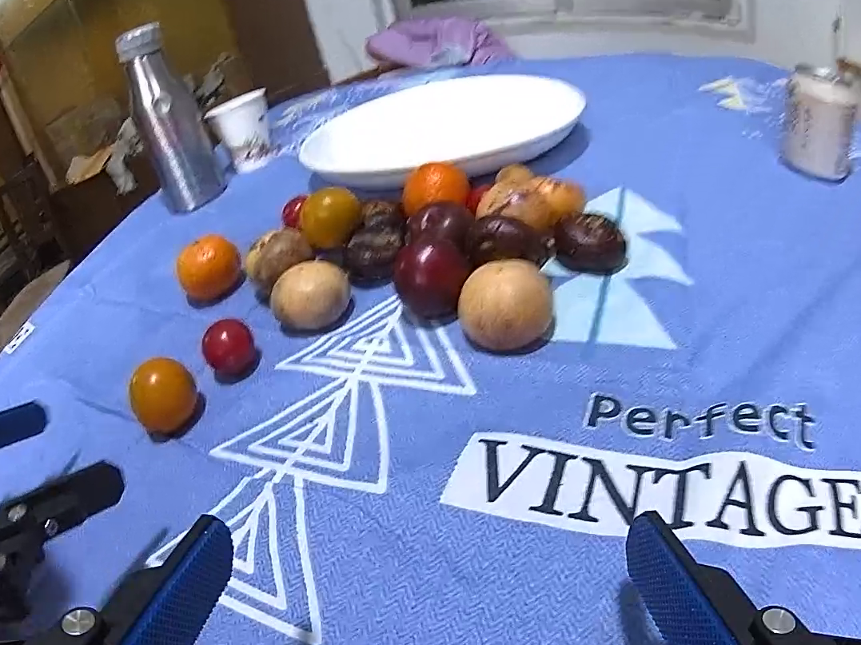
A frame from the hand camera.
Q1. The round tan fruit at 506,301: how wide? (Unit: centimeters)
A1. Maybe 4.2cm.

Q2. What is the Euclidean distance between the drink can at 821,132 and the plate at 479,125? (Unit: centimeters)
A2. Roughly 31.5cm in a straight line.

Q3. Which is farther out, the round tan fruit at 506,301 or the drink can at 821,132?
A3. The farther one is the drink can.

